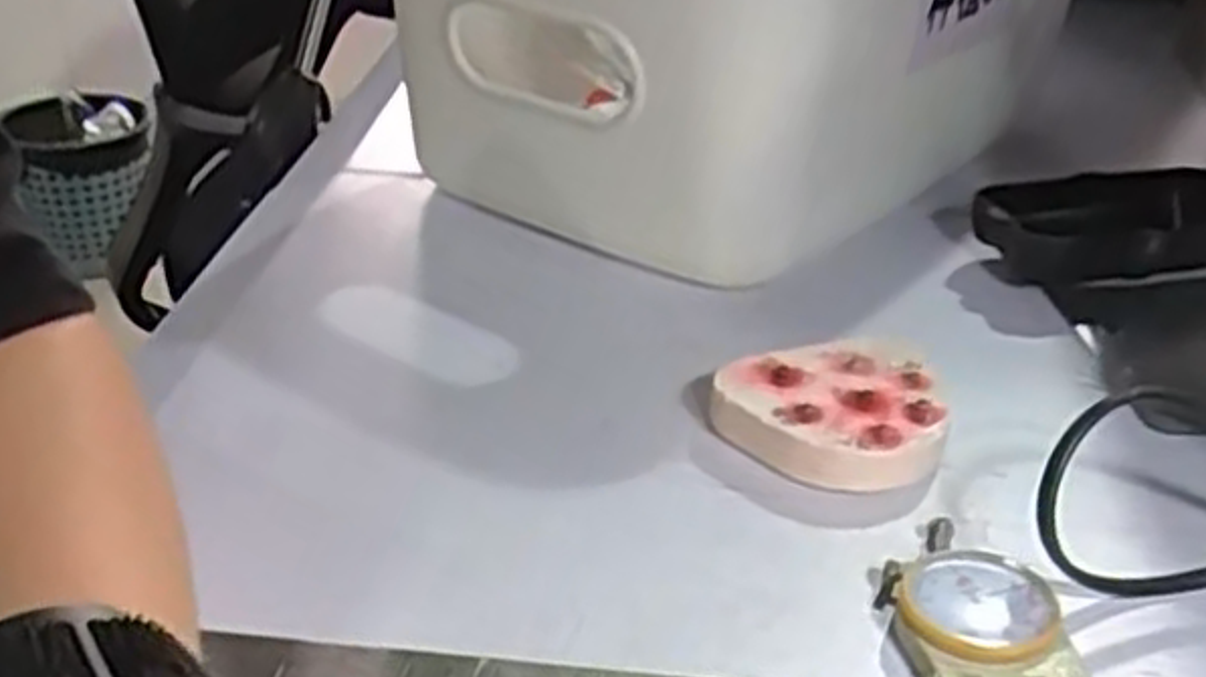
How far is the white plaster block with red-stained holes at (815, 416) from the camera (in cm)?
39.1
